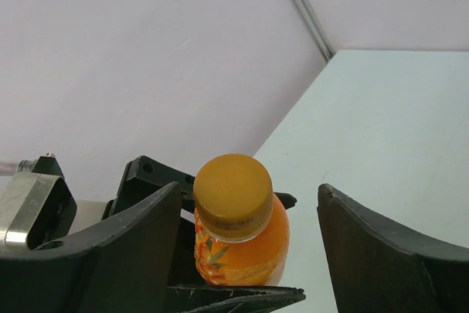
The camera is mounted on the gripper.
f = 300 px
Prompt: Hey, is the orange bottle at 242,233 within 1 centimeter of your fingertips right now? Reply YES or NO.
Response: NO

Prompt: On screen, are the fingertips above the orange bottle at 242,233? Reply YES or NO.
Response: YES

